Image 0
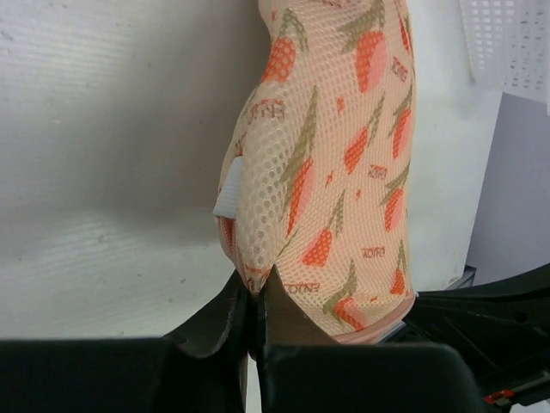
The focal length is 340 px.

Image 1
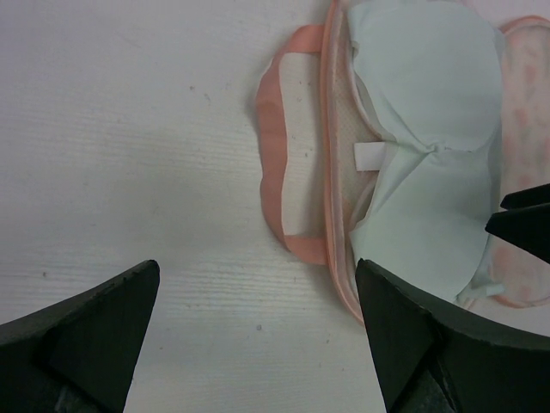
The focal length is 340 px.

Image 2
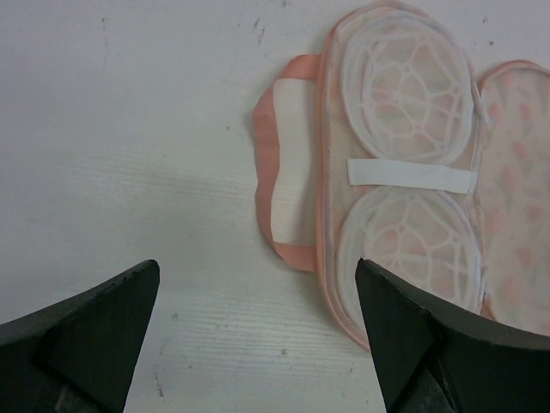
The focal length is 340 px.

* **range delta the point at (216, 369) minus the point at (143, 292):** 5.0 inches.
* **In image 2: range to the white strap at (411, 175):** 12.5 inches.
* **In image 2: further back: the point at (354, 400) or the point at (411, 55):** The point at (411, 55).
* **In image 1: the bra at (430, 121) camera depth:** 10.8 inches.
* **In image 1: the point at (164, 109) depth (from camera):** 9.2 inches.
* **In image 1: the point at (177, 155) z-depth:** 9.4 inches.
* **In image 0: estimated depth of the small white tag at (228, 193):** 4.7 inches.
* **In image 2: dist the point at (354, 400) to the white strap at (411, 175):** 8.2 inches.
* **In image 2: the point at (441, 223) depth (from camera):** 12.3 inches.
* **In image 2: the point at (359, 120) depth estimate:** 12.2 inches.
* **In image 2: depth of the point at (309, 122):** 11.7 inches.
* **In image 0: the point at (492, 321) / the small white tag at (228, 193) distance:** 8.3 inches.
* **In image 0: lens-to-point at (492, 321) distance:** 8.9 inches.
